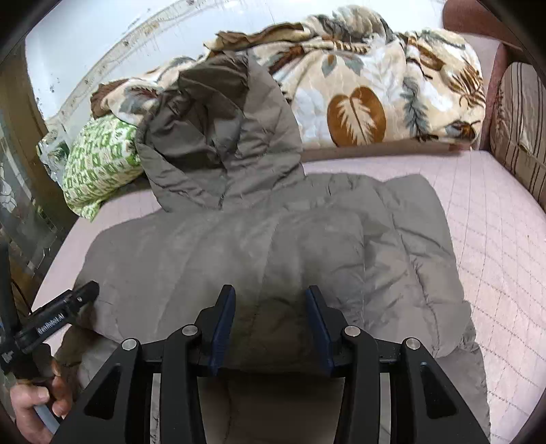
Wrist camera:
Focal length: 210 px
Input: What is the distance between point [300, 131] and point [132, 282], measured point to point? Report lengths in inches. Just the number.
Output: 14.2
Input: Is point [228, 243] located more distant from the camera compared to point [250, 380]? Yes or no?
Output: Yes.
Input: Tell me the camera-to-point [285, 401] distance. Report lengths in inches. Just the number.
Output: 4.4
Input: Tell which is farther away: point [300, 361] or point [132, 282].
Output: point [132, 282]
